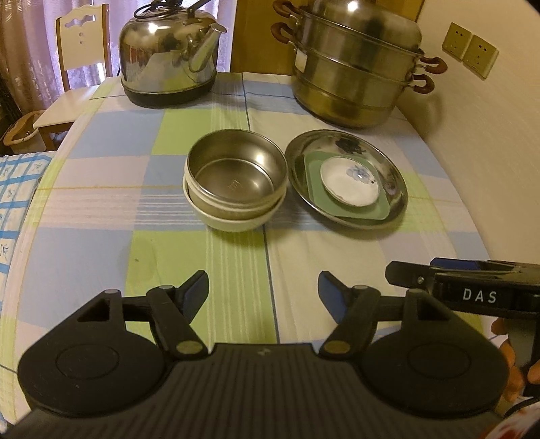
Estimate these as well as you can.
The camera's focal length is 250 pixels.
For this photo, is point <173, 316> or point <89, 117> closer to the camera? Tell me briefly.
Going with point <173, 316>.

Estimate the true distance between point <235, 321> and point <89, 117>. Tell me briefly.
They're about 0.505 m apart.

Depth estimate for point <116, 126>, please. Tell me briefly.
Point <116, 126> sits about 0.412 m away.

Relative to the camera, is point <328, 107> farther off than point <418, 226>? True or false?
true

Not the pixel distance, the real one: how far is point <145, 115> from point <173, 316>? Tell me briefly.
Estimated: 0.480 m.

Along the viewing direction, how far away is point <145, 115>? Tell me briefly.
It's 0.440 m away.

